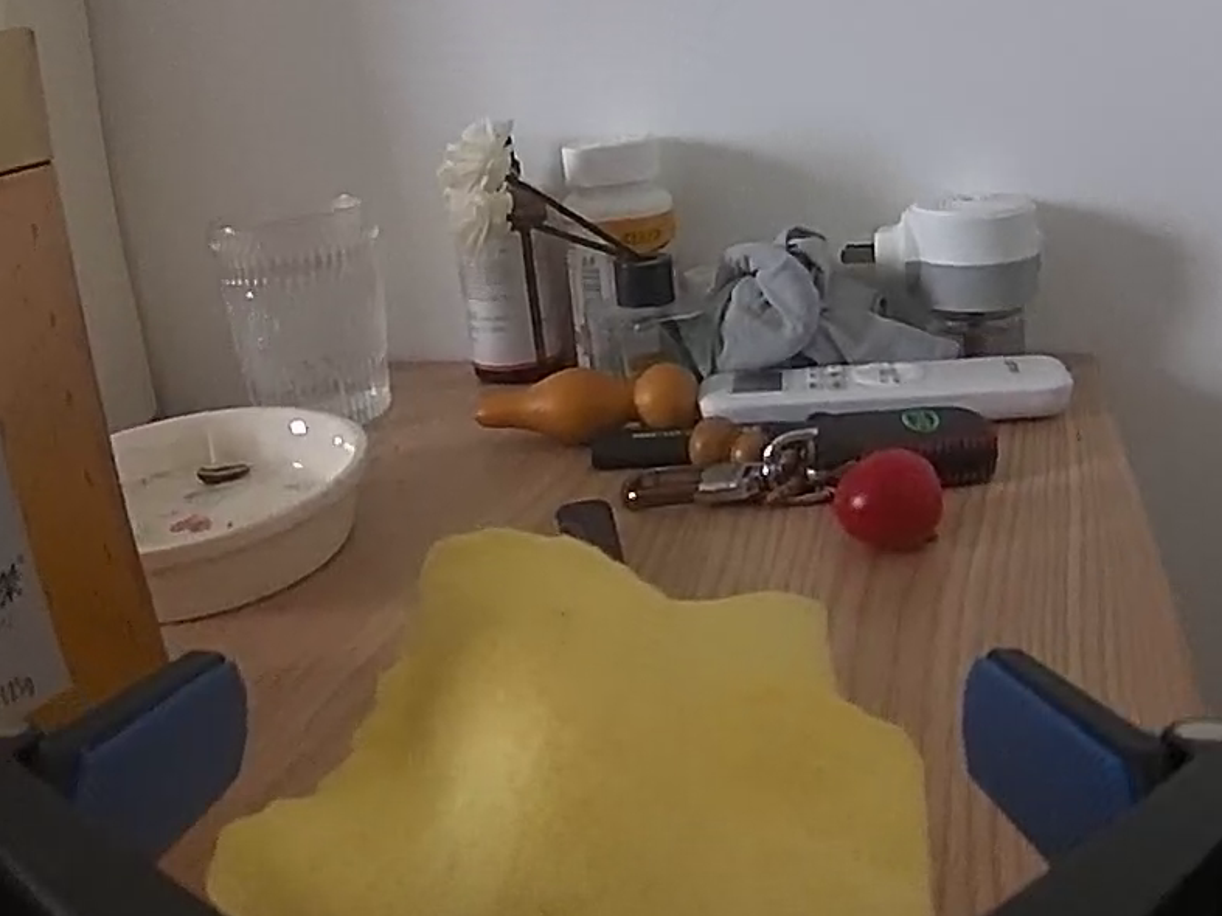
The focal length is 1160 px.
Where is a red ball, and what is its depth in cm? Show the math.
Position in the image: (884, 502)
Edges: (833, 499), (941, 499)
Apparent size = 941 − 833 = 108 px
Physical size ≈ 3.3 cm
Distance = focal length × physical size / apparent size = 1160 × 3.3 / 108 = 35.4 cm
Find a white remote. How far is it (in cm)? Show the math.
Position in the image: (1022, 384)
Edges: (700, 399), (1071, 384)
Apparent size = √((1071 − 700)² + (399 − 384)²) = 371 px
Physical size ≈ 14.7 cm
Distance = focal length × physical size / apparent size = 1160 × 14.7 / 371 = 46.0 cm
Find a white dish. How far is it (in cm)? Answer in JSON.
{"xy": [211, 545], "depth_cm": 33.5}
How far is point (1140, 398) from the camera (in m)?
0.508
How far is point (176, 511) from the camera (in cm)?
40.5
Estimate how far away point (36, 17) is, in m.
0.539
